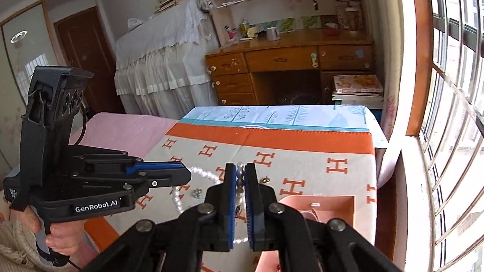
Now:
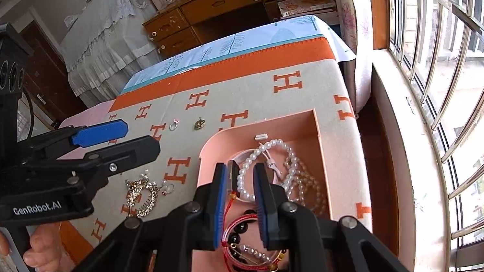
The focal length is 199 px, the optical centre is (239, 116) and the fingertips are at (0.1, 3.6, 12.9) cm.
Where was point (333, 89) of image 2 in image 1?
[368, 179]
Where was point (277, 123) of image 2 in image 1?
[328, 199]
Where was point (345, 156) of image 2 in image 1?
[363, 229]
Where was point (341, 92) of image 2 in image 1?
[372, 183]
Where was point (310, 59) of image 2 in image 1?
[357, 151]
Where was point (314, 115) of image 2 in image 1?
[354, 201]
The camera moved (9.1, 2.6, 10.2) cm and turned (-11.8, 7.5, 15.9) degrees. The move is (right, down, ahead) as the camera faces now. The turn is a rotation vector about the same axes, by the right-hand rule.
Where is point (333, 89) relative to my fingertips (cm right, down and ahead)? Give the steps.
Same point in image 1: (368, 179)
Lens distortion: too large to triangulate
Depth by eye ~ 26.2 cm
Right of the camera ~ 13.7 cm
Down from the camera ~ -4.0 cm
From the fingertips = (right, down, depth) - fingertips = (13.7, -4.0, 26.2) - (0.1, 3.6, 12.9) = (13.6, -7.6, 13.3) cm
Would closing now pinch that exact spot? no
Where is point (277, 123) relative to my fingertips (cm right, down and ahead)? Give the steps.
Same point in image 1: (328, 199)
Lens distortion: too large to triangulate
Depth by eye ~ 21.4 cm
Right of the camera = (x - centre x) * depth / focal length = (277 - 239) * 21.4 / 199 = 4.1 cm
Down from the camera = (y - centre y) * depth / focal length = (123 - 116) * 21.4 / 199 = 0.8 cm
From the fingertips = (right, down, depth) - fingertips = (4.1, 0.8, 21.4) - (0.1, 3.6, 12.9) = (4.0, -2.8, 8.5) cm
Would closing now pinch that exact spot? no
